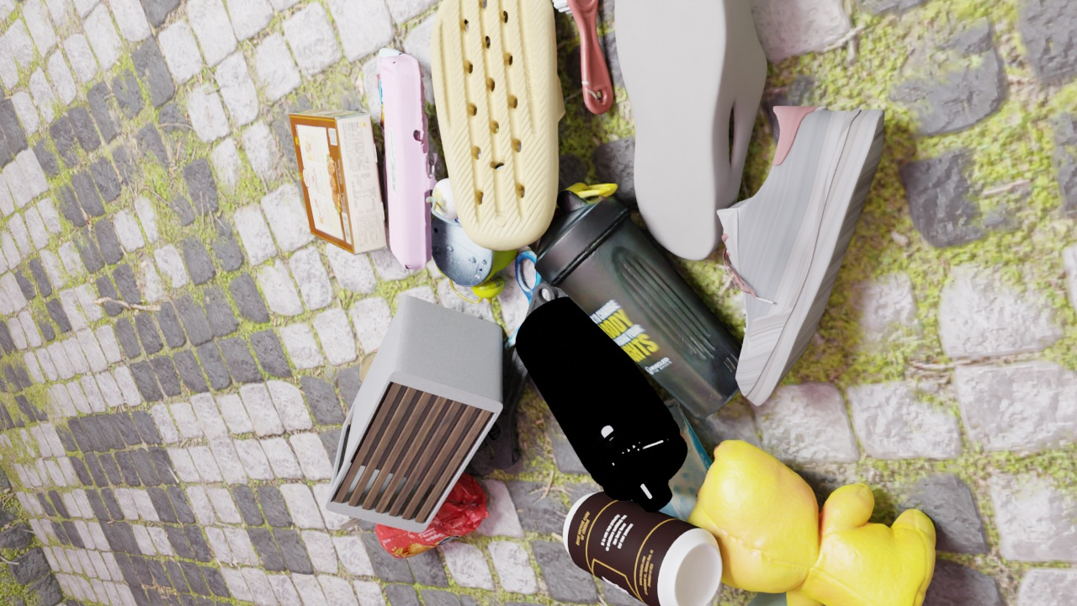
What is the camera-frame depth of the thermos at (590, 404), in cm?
67.6
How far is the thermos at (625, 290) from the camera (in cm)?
66.1
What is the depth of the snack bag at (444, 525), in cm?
96.2
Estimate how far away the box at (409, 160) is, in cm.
77.5
